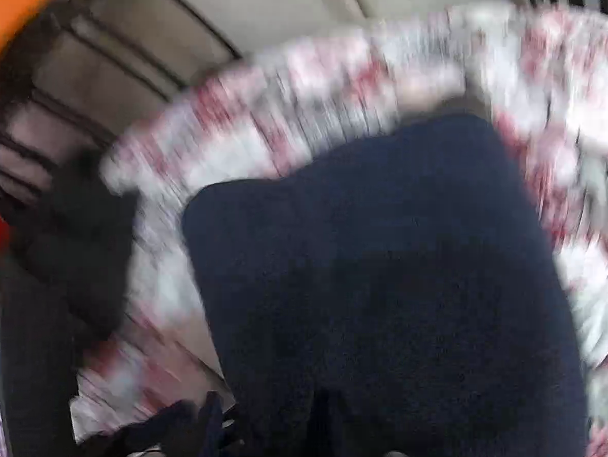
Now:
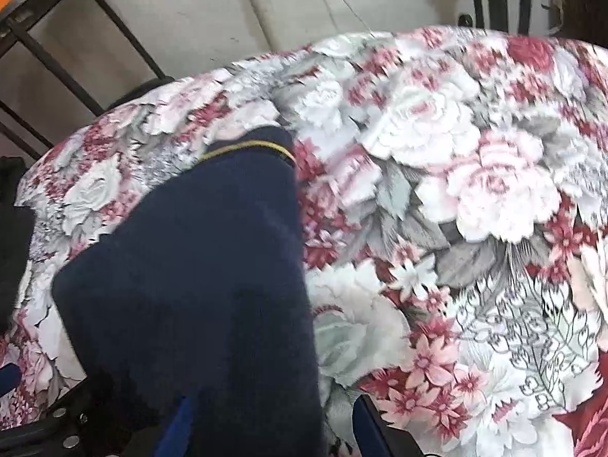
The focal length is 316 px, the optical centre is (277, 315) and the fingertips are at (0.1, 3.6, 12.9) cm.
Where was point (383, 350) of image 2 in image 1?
out of view
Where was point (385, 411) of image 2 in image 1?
out of view
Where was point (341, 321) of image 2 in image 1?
[586, 300]
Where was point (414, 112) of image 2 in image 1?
[584, 96]
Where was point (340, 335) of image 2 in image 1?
[588, 314]
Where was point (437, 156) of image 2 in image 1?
out of view
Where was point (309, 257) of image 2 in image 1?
[548, 236]
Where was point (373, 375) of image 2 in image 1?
out of view
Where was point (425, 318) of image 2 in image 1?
out of view
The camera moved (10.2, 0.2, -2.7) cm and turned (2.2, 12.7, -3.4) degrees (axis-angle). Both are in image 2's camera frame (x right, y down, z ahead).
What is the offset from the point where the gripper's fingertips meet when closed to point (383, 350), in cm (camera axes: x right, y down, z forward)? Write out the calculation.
Same point in image 1: out of view, so can't triangulate
Depth ≈ 15.4 cm
Right of the camera ≈ 5.4 cm
Down from the camera ≈ 1.8 cm
From the fingertips = (right, down, depth) - fingertips = (5.4, 1.8, 15.4) - (0.1, 3.6, 12.9) = (5.3, -1.8, 2.5) cm
Between the fingers? no
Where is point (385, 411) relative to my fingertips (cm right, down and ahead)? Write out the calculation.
Same point in image 1: out of view, so can't triangulate
Depth ≈ 14.5 cm
Right of the camera ≈ 5.4 cm
Down from the camera ≈ 4.7 cm
From the fingertips = (right, down, depth) - fingertips = (5.4, 4.7, 14.5) - (0.1, 3.6, 12.9) = (5.3, 1.1, 1.6) cm
Between the fingers? no
